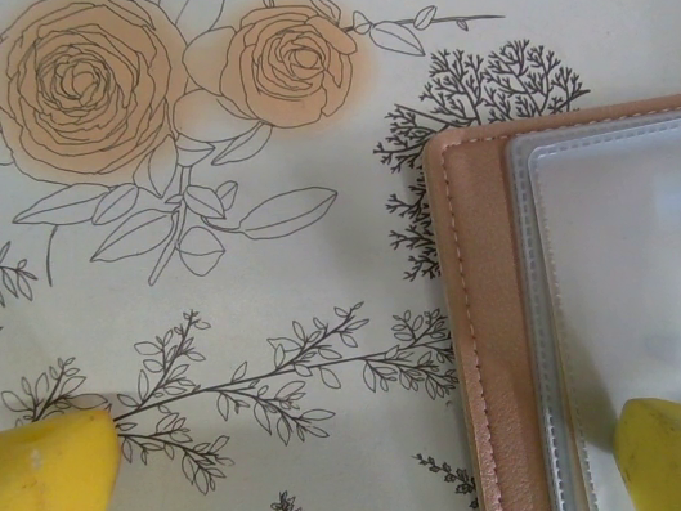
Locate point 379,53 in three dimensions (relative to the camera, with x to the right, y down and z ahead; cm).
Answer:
(0.8, -4.2, 10.3)

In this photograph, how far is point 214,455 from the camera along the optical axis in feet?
0.330

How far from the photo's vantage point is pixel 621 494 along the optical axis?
0.326 ft

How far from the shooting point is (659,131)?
0.099 m

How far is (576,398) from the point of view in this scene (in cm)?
9.7

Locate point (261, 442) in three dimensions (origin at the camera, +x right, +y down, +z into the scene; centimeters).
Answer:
(-1.6, 3.7, 10.1)

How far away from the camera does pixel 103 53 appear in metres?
0.103

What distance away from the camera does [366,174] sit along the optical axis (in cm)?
10.2

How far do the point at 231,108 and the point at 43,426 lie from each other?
0.067 meters

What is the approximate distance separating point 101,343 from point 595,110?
11.0 cm

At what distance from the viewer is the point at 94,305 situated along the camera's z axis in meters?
0.101

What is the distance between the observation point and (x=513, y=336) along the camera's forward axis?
0.307ft

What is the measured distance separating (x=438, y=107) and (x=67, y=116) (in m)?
0.076

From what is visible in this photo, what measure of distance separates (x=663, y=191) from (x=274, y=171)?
7.9cm

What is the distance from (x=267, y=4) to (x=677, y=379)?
11.4cm

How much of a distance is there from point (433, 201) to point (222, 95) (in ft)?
0.158

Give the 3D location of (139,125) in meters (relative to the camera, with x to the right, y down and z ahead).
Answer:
(-0.041, -0.026, 0.102)

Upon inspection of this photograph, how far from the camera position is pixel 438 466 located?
10.0 cm
